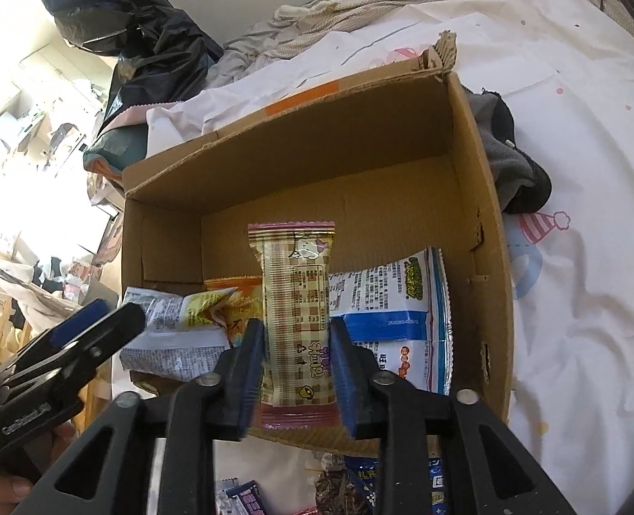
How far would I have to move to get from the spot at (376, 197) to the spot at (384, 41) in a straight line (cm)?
approx 46.4 centimeters

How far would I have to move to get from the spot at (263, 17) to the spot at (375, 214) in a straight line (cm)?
approx 150.2 centimeters

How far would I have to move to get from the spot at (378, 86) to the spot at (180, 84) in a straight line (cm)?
approx 73.5 centimeters

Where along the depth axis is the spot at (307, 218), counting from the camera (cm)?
Somewhere near 24.2 centimeters.

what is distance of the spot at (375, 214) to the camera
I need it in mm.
217 millimeters, roughly.

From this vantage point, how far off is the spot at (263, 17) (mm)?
The camera is 1035 millimeters from the spot at (263, 17).

